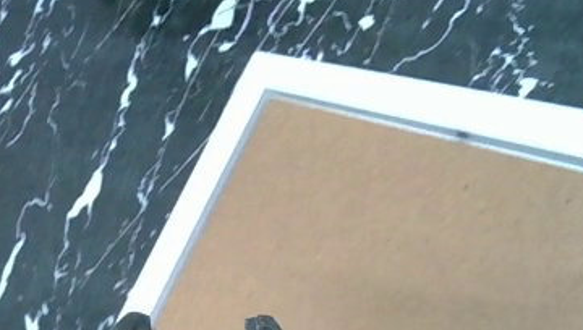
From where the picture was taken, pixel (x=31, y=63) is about 41.8cm away.
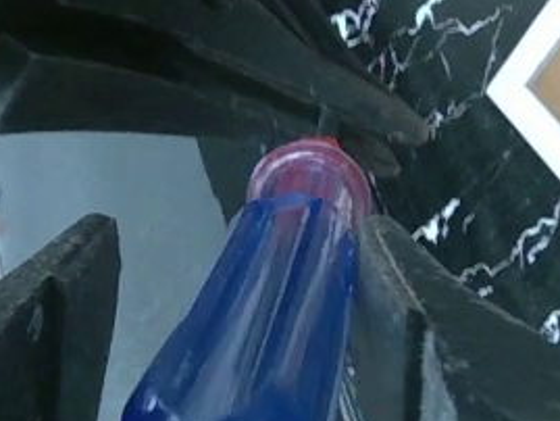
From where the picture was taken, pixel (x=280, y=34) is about 21.9cm away.
